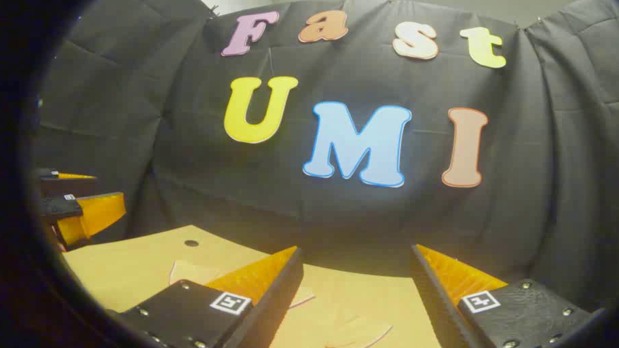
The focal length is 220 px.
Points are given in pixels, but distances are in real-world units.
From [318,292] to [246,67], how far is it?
1.004m

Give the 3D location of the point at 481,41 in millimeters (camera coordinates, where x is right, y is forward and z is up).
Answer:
(679, 515, 626)

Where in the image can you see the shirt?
(328, 331)

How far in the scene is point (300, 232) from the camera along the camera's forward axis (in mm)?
732

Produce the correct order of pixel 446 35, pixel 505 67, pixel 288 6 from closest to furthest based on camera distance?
pixel 505 67
pixel 446 35
pixel 288 6

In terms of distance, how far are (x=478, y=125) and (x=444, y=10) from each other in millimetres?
700

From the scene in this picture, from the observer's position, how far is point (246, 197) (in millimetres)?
795

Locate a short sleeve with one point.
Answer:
(362,334)

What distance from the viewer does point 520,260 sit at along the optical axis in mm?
439

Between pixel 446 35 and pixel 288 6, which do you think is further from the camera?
pixel 288 6

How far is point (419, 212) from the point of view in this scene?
0.623m

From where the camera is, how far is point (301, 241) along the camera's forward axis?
28.71 inches

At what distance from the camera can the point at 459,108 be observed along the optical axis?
57.1 centimetres

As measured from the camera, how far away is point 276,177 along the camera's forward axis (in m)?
0.766

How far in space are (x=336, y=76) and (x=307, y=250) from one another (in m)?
0.719

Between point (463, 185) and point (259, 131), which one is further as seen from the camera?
point (259, 131)

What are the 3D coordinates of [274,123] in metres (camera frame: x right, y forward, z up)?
(-0.132, 0.766, 0.203)

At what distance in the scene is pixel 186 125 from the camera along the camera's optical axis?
35.32 inches

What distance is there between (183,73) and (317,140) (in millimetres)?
901
